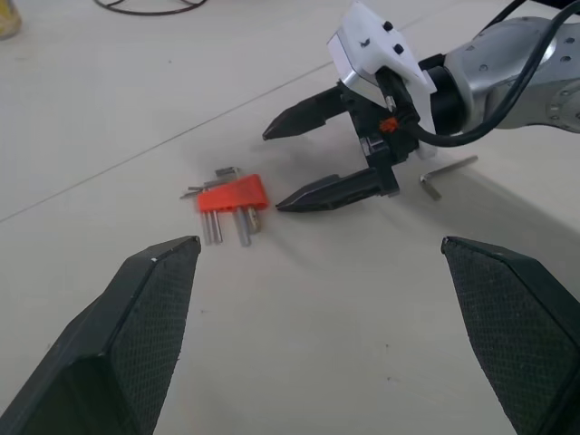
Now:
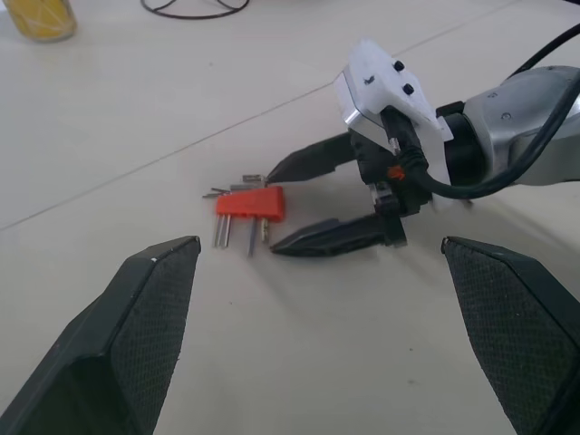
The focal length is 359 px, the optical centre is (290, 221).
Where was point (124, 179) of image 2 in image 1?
[98, 180]
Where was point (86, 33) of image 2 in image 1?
[32, 31]
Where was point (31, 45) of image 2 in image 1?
out of view
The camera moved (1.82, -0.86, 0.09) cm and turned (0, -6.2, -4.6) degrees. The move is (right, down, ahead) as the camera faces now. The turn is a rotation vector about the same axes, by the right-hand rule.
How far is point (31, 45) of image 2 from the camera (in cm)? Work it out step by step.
Match in image 1: out of view, so can't triangulate
Depth by eye ≈ 41.0 cm
